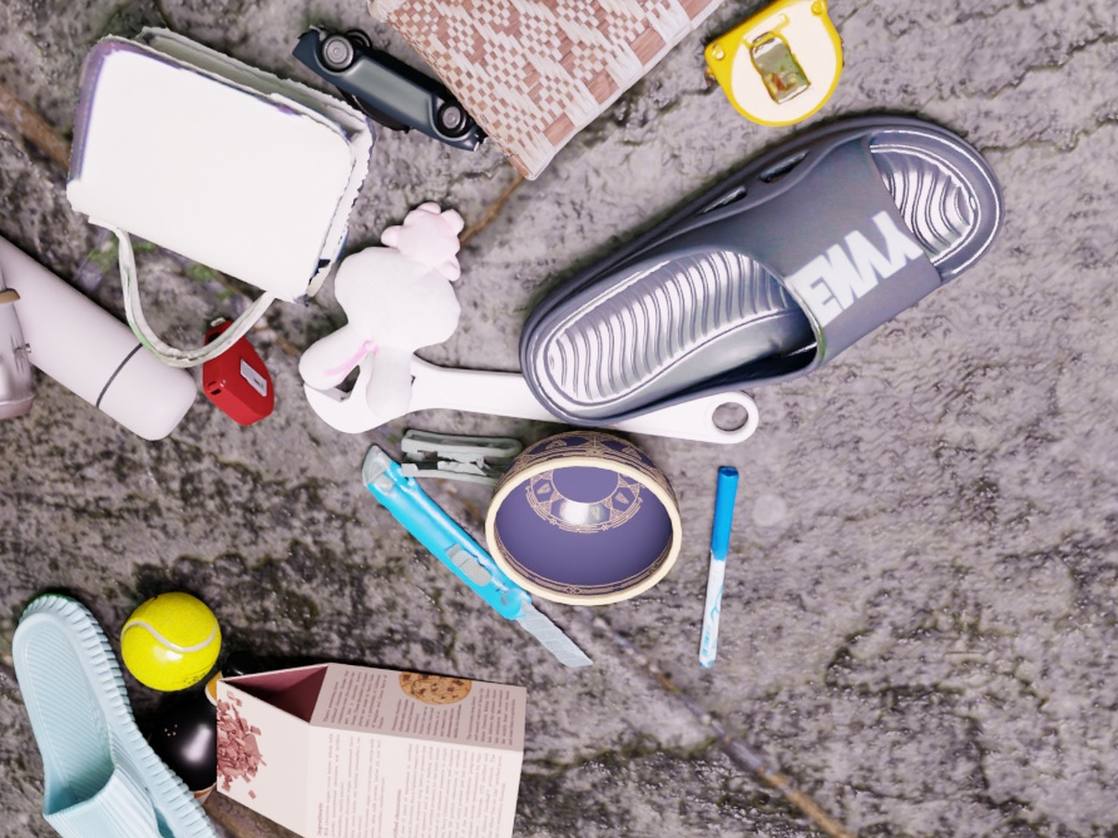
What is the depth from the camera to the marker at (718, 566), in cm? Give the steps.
Edges: (729, 465), (707, 668)
Real size across the line of sight: about 12.8 cm
Size in the image = sqrt((729 - 707)^2 + (668 - 465)^2) = 204 px
Focal length: about 1150 px
Depth = focal length * real size / size in the image = 1150 * 12.8 / 204 = 72.2 cm
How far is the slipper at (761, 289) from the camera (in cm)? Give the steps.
Edges: (556, 415), (966, 143)
Real size across the line of sight: about 25.9 cm
Size in the image = sqrt((966 - 556)^2 + (415 - 143)^2) = 492 px
Depth = focal length * real size / size in the image = 1150 * 25.9 / 492 = 60.5 cm
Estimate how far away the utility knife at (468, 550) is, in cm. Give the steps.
Edges: (365, 457), (575, 667)
Real size across the line of sight: about 19.3 cm
Size in the image = sqrt((575 - 365)^2 + (667 - 457)^2) = 297 px
Depth = focal length * real size / size in the image = 1150 * 19.3 / 297 = 74.7 cm
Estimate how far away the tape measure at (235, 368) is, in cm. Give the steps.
Edges: (208, 325), (267, 416)
Real size across the line of sight: about 6.6 cm
Size in the image = sqrt((267 - 208)^2 + (416 - 325)^2) = 108 px
Depth = focal length * real size / size in the image = 1150 * 6.6 / 108 = 70.3 cm
